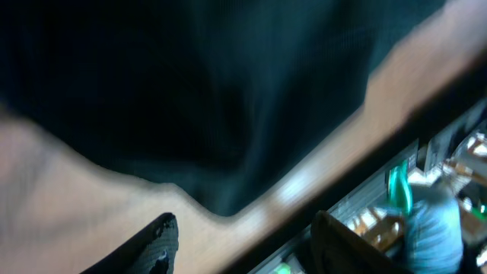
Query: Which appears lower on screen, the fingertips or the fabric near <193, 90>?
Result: In the photo, the fingertips appear lower than the fabric near <193, 90>.
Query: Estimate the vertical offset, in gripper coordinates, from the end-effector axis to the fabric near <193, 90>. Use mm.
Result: For the arm to point straight at the fabric near <193, 90>, its up/down shift in the gripper's frame is 45 mm up.
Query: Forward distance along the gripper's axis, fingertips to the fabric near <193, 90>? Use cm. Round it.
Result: Roughly 3 cm.
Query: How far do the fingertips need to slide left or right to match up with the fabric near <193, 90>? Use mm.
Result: 20 mm to the left to line up with the fabric near <193, 90>.
